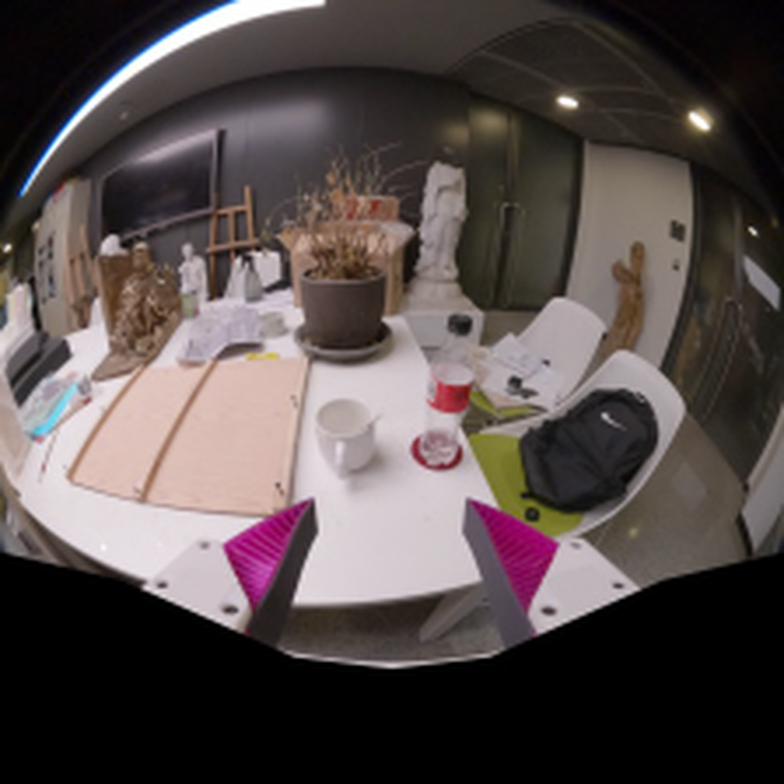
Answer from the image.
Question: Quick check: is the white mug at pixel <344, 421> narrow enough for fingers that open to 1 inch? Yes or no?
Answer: No.

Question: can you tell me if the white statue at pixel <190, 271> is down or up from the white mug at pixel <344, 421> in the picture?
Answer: up

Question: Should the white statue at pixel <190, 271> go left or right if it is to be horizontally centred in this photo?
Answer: right

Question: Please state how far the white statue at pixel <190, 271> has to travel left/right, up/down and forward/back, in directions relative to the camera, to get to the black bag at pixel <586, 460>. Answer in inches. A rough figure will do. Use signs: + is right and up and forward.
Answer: [89, -47, -50]

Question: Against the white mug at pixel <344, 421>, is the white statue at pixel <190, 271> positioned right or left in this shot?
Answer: left

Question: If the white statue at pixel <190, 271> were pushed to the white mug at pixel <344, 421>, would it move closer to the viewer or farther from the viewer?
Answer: closer

